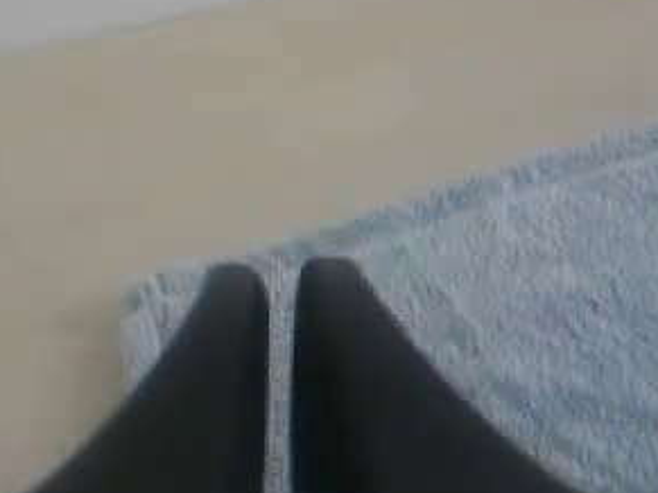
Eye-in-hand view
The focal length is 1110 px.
Input: Please report the distance between the lens and the surface at (x=152, y=304).
Output: It's roughly 0.494m from the lens.
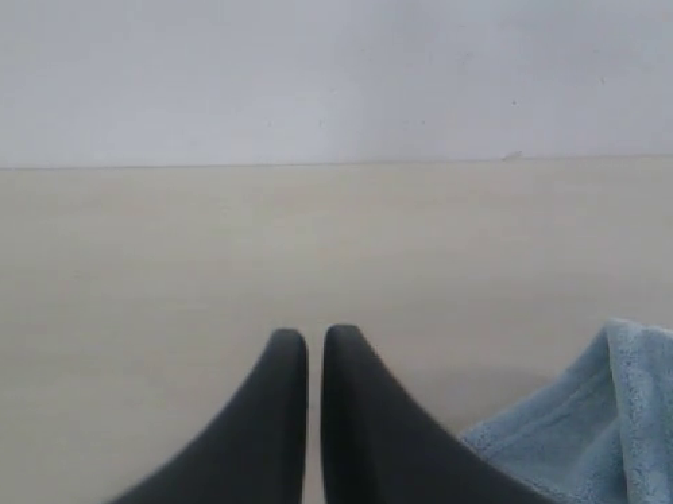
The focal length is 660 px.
Input: Please report the distance between the lens and the surface at (x=475, y=169).
Output: It's roughly 0.721m from the lens.
